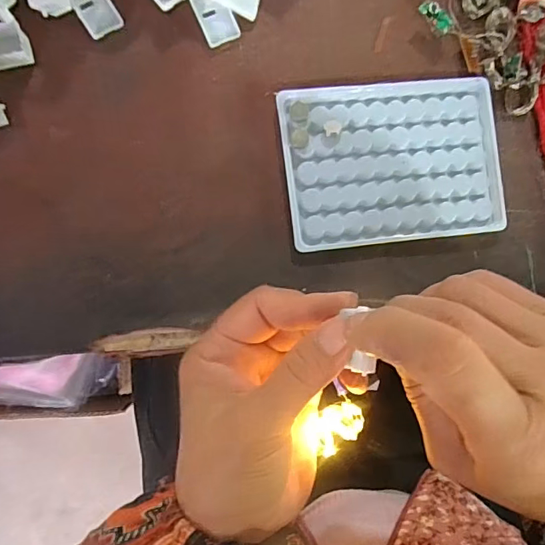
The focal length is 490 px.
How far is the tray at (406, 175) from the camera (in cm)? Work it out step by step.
Endpoints: (285, 175), (499, 152)
True span: about 13.0 cm
Span in pixels = sqrt((499 - 285)^2 + (175 - 152)^2) = 215 px
Distance = focal length * true span / span in pixels = 490 * 13.0 / 215 = 29.6 cm
